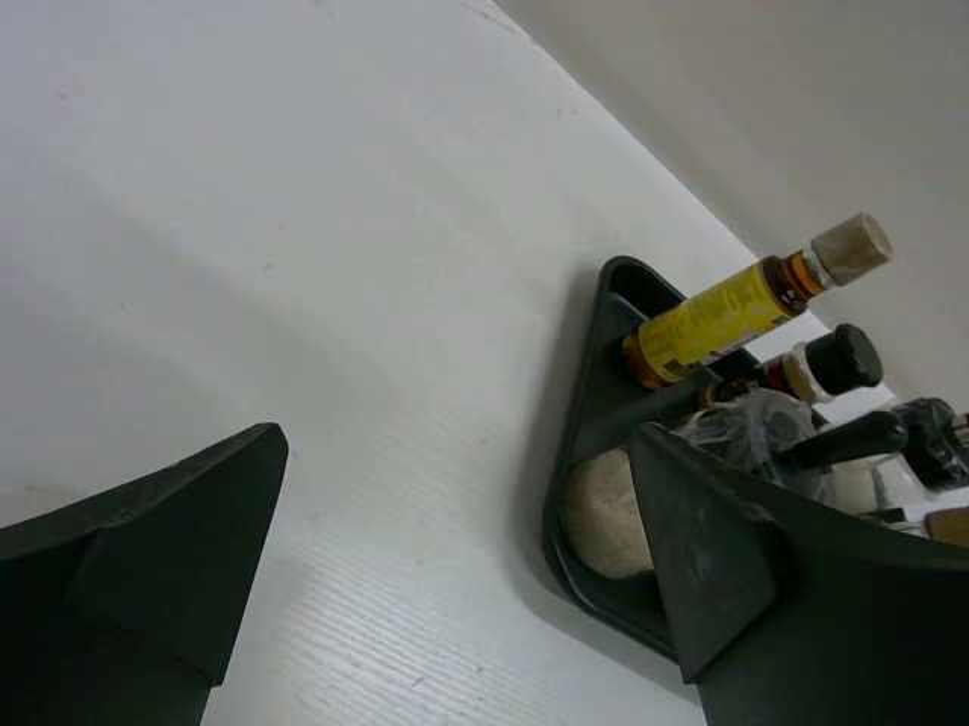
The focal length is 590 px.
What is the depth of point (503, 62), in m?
0.454
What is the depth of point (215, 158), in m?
0.271
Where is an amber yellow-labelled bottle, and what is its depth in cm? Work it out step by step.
Location: (768, 294)
Opposite edges: (630, 368), (882, 233)
Size in pixels = sqrt((882 - 630)^2 + (368 - 233)^2) = 286 px
Physical size ≈ 14.9 cm
Distance = focal length * physical size / size in pixels = 590 * 14.9 / 286 = 30.7 cm
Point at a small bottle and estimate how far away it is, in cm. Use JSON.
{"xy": [839, 362], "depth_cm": 33.6}
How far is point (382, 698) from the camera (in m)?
0.215
